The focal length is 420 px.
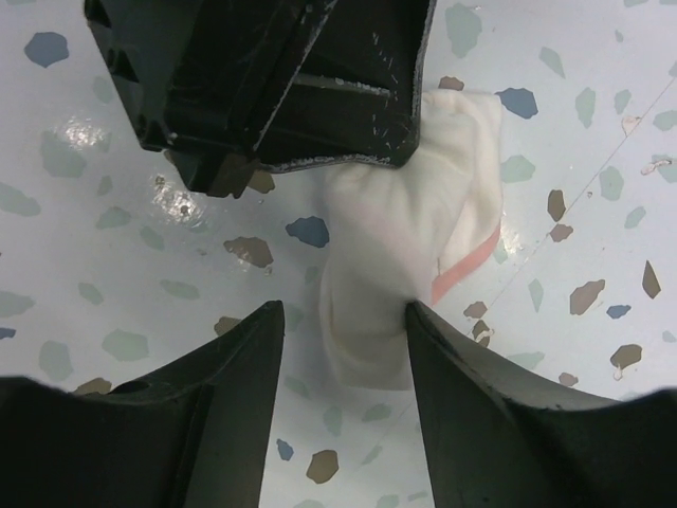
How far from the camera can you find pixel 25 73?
15.7 cm

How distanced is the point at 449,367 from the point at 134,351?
0.486 ft

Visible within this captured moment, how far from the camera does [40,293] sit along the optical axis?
6.82 inches

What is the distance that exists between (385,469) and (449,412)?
132 millimetres

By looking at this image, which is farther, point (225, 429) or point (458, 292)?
point (458, 292)

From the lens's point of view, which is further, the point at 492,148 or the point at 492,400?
the point at 492,148

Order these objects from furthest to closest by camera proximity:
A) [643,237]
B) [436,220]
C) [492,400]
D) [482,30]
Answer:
1. [643,237]
2. [482,30]
3. [436,220]
4. [492,400]

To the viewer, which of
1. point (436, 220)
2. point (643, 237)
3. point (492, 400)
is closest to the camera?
point (492, 400)

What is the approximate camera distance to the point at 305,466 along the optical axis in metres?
0.20

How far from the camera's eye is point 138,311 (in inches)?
7.00

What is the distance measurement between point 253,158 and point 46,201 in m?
0.14

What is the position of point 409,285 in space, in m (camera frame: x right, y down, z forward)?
(0.022, 0.009, 0.147)

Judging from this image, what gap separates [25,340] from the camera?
0.579 feet

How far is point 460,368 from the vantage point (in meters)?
0.09

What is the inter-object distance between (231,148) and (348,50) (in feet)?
0.17

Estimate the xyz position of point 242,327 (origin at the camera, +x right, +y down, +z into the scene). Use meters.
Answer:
(-0.029, 0.018, 0.114)

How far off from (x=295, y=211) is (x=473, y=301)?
89mm

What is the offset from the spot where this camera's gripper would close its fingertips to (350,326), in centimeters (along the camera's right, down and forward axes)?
(0.3, 0.6, 0.5)

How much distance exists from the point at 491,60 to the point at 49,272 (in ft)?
0.67

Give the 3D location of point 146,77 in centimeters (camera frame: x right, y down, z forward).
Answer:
(-3.0, -2.8, 6.2)

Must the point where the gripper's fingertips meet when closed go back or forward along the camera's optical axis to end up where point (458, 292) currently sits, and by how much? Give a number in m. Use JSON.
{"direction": "forward", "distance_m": 0.038}

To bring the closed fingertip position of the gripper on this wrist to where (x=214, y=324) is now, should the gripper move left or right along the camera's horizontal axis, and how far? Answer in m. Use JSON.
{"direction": "left", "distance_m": 0.057}

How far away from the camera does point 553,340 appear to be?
196mm

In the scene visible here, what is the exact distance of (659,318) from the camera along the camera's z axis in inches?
7.79

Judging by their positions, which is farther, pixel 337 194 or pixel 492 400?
pixel 337 194

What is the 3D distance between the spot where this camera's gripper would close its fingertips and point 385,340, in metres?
0.02

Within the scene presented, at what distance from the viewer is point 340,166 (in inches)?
5.79
